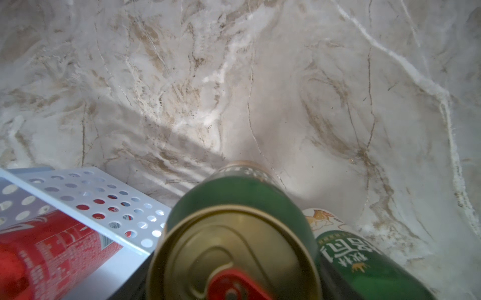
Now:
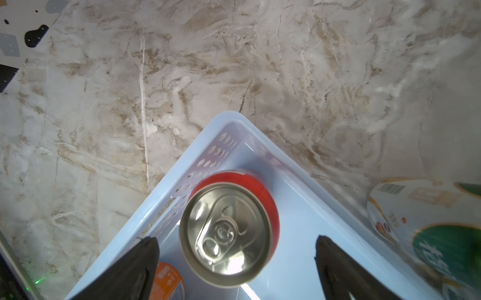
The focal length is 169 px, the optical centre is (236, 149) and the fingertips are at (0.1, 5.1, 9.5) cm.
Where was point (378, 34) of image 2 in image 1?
[193, 22]
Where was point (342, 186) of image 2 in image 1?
[195, 184]
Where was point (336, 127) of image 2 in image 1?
[177, 128]
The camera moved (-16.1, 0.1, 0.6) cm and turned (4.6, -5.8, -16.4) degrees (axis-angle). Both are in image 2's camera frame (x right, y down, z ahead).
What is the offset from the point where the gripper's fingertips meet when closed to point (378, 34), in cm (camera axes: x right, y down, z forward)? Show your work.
In image 1: (193, 22)
Lens distortion: small
Without the rotation = (193, 22) rotated by (-4.6, 5.8, 16.4) degrees = (245, 39)
Parallax in x = 245 − 378 = -133 px
Pixels from centre = 245 − 236 = 9 px
Depth = (focal length × move right − pixels from centre × move ahead) / parallax = (169 × (-16.1) − 9 × 0.6) / (-133) = (-2720.9 − 5.4) / (-133) = -2726.3 / (-133) = 20.5 cm
Right of the camera ≈ 17.3 cm
Down from the camera ≈ -13.0 cm
From the fingertips = (right, down, depth) − fingertips = (17.3, -13.0, 20.5) − (0.1, 5.1, 9.5) = (17.2, -18.1, 11.0) cm
Between the fingers? no
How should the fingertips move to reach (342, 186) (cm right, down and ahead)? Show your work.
In image 1: (195, 184)
Lens distortion: small
Without the rotation = (195, 184) rotated by (-4.6, 5.8, 16.4) degrees = (202, 187)
Parallax in x = 202 − 342 = -140 px
Pixels from centre = 202 − 236 = -34 px
Depth = (focal length × move right − pixels from centre × move ahead) / parallax = (169 × (-16.1) − (-34) × 0.6) / (-140) = (-2720.9 − (-20.4)) / (-140) = -2700.5 / (-140) = 19.3 cm
Right of the camera ≈ 12.1 cm
Down from the camera ≈ 4.0 cm
From the fingertips = (right, down, depth) − fingertips = (12.1, 4.0, 19.3) − (0.1, 5.1, 9.5) = (12.0, -1.1, 9.8) cm
Between the fingers? no
